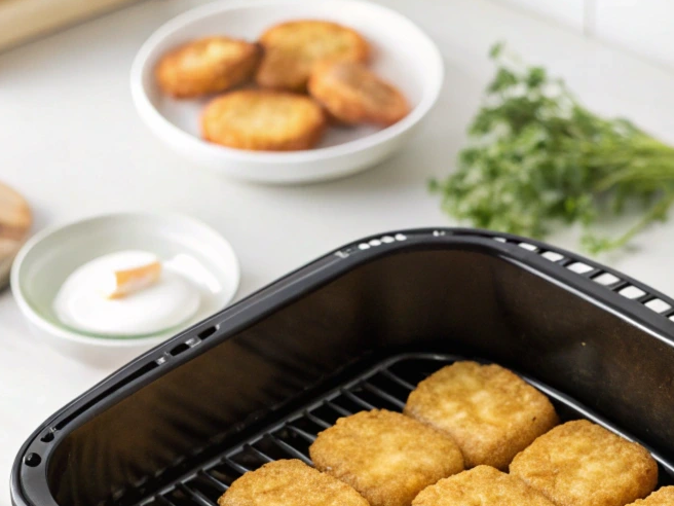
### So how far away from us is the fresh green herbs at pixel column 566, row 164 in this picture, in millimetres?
About 1051 millimetres.

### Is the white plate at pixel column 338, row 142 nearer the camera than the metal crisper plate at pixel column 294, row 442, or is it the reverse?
The closer one is the metal crisper plate.

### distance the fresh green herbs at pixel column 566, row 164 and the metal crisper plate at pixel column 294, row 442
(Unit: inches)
Around 9.9 inches, point to point.

